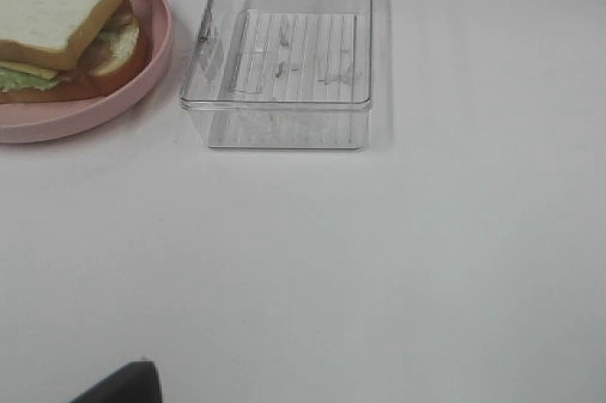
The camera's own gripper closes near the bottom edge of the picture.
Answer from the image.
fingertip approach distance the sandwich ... 15.0 inches.
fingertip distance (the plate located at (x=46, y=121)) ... 15.8 inches.
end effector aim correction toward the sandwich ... Left: 8.8 inches, then up: 2.0 inches.
